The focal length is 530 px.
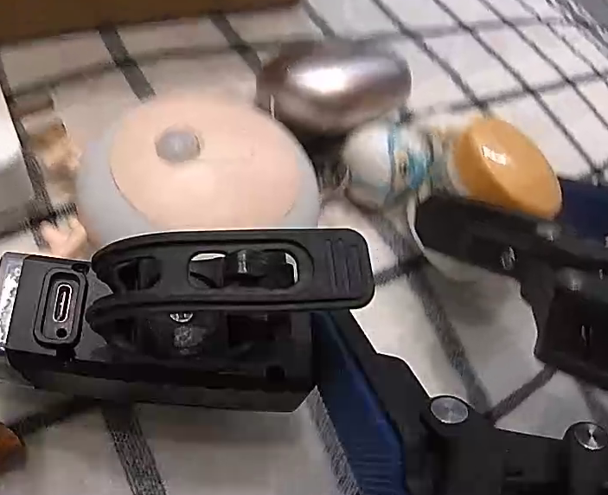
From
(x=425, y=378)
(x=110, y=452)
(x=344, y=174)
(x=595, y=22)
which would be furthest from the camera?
(x=595, y=22)

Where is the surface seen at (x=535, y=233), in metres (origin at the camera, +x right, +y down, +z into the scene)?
(0.060, -0.002, 0.128)

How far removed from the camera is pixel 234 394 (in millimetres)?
110

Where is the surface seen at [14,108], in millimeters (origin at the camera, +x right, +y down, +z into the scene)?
(-102, -49, 164)

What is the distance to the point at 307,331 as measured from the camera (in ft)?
0.37

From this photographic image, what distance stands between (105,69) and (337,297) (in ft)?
0.48

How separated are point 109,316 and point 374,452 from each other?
53 mm

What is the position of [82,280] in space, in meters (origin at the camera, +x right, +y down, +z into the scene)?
(-0.046, 0.008, 0.105)

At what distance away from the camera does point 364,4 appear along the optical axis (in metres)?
0.27

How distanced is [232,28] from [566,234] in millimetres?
171

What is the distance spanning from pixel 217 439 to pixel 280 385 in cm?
3.4

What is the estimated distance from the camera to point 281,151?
0.15m

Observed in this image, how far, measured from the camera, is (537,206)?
0.490ft

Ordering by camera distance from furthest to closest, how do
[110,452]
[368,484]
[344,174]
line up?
[344,174], [110,452], [368,484]

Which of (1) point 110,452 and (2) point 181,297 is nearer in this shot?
(2) point 181,297

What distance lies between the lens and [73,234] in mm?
131

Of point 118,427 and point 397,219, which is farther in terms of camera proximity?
point 397,219

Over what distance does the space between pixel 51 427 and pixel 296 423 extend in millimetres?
63

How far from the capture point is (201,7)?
8.42 inches

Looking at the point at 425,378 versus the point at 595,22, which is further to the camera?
the point at 595,22

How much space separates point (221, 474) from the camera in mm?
125

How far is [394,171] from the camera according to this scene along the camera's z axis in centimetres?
16.9

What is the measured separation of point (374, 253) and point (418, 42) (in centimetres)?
14.5
